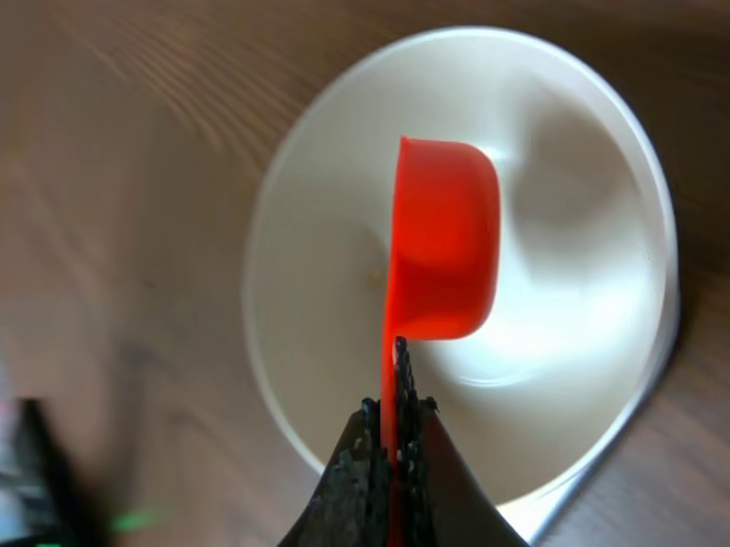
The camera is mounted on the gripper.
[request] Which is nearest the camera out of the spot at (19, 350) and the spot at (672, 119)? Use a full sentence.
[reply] Checking the spot at (19, 350) against the spot at (672, 119), the one with less depth is the spot at (672, 119).
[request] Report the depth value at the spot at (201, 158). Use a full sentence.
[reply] The distance from the camera to the spot at (201, 158) comes out to 43.9 cm.
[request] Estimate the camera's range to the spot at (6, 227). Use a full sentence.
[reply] Measured from the camera, the spot at (6, 227) is 72.5 cm away.
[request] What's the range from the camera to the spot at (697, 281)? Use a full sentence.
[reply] From where the picture was taken, the spot at (697, 281) is about 20.2 cm away.
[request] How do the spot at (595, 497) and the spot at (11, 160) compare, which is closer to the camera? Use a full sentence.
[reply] Of the two, the spot at (595, 497) and the spot at (11, 160), the one nearest the camera is the spot at (595, 497).
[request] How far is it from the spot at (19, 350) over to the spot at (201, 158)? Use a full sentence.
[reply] The distance from the spot at (19, 350) to the spot at (201, 158) is 42.0 cm.
